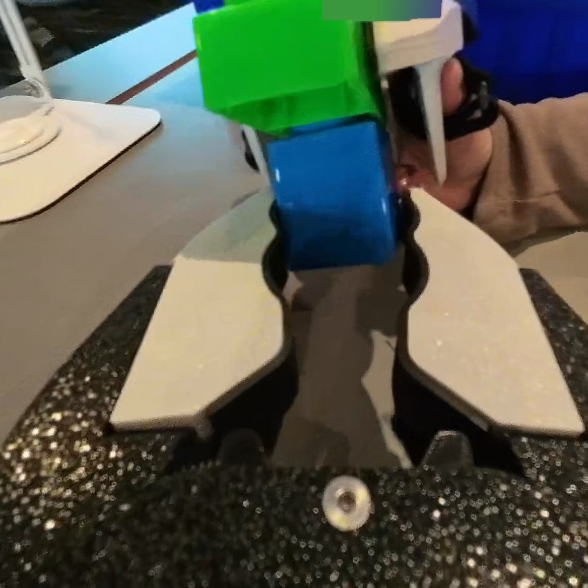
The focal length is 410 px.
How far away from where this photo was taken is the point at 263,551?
5.2 centimetres

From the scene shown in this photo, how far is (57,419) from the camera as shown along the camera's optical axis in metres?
0.07

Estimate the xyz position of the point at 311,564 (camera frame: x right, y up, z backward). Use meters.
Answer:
(0.003, -0.028, -0.051)

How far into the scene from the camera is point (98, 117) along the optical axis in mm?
387

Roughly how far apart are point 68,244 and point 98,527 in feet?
0.84

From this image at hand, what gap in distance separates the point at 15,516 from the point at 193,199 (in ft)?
0.82

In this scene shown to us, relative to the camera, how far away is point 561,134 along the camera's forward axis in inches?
7.60

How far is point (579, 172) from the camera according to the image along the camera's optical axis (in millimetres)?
195

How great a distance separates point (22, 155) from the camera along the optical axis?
0.35 metres

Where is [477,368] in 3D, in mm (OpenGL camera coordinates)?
(33, -12, -71)

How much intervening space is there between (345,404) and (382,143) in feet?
0.38

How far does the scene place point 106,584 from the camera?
0.05m

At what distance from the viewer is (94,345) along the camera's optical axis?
82 mm

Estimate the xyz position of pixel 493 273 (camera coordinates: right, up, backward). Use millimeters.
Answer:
(46, 5, -88)

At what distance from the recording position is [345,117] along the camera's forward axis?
3.78 inches
